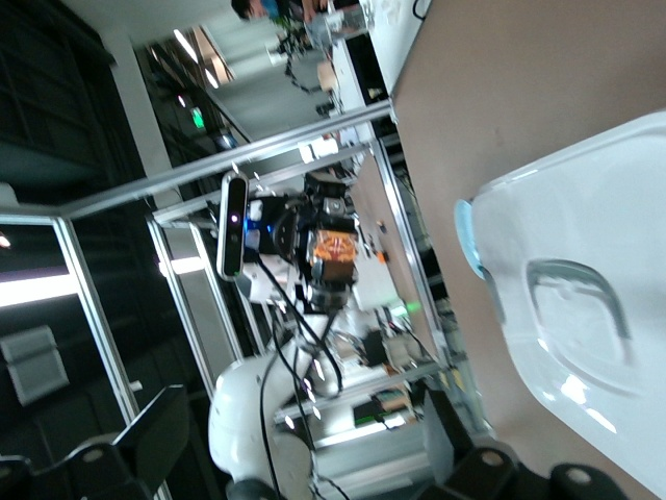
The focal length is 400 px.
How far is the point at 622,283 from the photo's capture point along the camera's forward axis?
0.806 feet

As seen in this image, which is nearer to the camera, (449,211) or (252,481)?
(252,481)

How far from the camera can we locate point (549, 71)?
18.94 inches

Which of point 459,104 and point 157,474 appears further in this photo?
point 459,104

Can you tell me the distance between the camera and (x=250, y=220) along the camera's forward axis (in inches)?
19.78

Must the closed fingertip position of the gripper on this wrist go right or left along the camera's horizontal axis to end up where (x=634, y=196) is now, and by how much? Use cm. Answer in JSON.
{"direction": "right", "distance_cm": 17.2}

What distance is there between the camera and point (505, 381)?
105.1 cm

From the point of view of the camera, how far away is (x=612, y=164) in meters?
0.22

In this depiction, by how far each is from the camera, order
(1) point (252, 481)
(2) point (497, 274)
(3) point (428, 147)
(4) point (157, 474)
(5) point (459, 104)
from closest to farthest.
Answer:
(4) point (157, 474), (2) point (497, 274), (1) point (252, 481), (5) point (459, 104), (3) point (428, 147)

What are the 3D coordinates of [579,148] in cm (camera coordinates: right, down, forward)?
(14.8, -6.3, 24.3)

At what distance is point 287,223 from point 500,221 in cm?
24.6

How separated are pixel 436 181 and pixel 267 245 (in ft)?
2.33

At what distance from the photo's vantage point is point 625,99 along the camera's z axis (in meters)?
0.39

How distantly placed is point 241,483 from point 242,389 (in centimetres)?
13.2

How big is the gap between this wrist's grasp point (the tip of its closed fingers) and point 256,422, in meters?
0.50

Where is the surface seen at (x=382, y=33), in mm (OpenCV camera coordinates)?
(132, -613, 1127)

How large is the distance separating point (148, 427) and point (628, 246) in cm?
25.8

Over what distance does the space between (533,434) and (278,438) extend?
664 millimetres

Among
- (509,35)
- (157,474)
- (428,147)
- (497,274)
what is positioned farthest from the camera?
(428,147)

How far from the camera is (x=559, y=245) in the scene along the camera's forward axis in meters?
0.29

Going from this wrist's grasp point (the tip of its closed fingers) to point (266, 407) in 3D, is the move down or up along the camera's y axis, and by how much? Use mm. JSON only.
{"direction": "down", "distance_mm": 182}

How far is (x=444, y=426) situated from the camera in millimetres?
120

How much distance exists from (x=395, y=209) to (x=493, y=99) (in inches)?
50.26

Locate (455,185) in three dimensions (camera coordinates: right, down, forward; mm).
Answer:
(283, -155, 951)

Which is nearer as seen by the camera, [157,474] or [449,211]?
[157,474]

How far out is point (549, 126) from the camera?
0.52 meters

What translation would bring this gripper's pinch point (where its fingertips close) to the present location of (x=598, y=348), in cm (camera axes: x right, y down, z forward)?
(20.5, 1.2, 13.1)
